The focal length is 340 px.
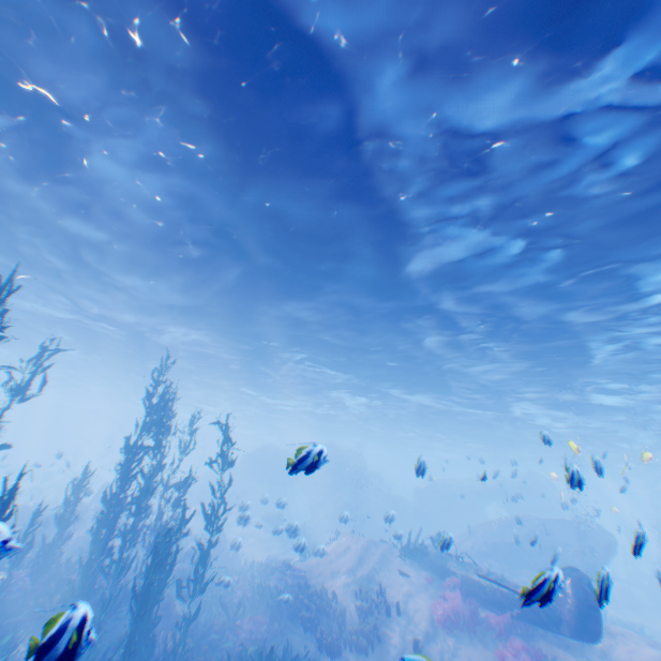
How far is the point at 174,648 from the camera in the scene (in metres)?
8.81

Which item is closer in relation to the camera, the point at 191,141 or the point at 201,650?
the point at 191,141

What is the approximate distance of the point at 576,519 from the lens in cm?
2445

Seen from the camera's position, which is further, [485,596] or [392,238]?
[485,596]

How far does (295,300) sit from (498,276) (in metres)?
8.12

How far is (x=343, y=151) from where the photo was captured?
26.4ft

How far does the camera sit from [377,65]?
6315 mm

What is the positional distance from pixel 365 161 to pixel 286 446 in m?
41.1

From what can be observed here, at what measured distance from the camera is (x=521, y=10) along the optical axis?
530 centimetres

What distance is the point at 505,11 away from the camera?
5.34 m

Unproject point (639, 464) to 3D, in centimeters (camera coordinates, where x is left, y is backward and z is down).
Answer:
(-3535, -3887, 1533)

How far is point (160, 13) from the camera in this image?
20.0 ft

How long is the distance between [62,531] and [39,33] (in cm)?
1441

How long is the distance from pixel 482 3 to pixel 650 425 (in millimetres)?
30719

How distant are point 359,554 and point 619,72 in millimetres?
18229

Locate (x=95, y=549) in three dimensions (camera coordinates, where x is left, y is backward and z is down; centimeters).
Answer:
(687, -1017, 640)

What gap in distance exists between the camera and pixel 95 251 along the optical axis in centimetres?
1384

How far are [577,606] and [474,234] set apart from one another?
11706 mm

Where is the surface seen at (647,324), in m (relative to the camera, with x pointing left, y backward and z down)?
(-11.90, -12.70, -0.25)

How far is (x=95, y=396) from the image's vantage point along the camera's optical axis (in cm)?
5278

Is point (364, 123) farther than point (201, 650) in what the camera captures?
No

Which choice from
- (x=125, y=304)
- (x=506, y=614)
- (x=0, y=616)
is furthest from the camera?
(x=125, y=304)

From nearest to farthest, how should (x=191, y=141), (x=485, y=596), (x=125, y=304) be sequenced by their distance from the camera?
(x=191, y=141) < (x=485, y=596) < (x=125, y=304)
